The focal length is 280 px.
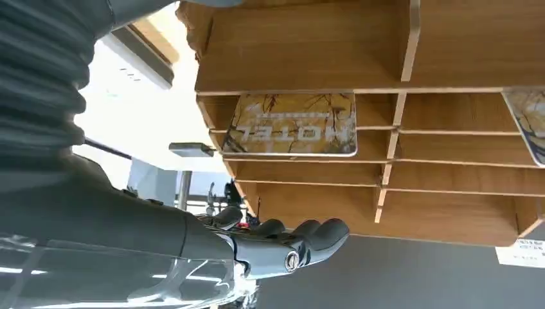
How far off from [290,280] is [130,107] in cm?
29.8

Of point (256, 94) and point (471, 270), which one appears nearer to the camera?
point (256, 94)

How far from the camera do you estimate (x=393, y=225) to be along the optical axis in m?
0.219

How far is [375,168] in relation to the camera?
0.604ft

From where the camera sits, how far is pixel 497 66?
11.2 cm

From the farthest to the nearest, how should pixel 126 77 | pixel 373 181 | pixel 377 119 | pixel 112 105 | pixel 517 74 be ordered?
pixel 112 105, pixel 126 77, pixel 373 181, pixel 377 119, pixel 517 74

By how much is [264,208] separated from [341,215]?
66 millimetres

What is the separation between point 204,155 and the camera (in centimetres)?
53.0

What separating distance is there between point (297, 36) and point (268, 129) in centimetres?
5.4

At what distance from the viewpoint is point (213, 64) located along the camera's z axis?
5.64 inches

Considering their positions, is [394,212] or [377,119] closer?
[377,119]

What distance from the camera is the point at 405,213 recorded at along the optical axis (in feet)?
0.721

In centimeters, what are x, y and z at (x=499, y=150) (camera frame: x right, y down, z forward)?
(12.2, -0.3, 14.8)

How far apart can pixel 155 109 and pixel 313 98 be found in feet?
0.987

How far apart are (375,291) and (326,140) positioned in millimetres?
257

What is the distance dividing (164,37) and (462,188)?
9.64 inches

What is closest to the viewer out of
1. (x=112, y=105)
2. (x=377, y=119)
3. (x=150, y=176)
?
(x=377, y=119)

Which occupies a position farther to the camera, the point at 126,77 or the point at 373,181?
the point at 126,77

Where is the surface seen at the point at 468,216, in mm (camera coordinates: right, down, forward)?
(149, 46, 210)

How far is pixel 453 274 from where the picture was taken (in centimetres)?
29.4

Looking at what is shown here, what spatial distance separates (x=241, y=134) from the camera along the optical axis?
11.9 centimetres

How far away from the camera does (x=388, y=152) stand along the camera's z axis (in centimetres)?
15.4

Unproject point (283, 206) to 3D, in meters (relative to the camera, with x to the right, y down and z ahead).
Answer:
(0.009, 0.043, 0.240)
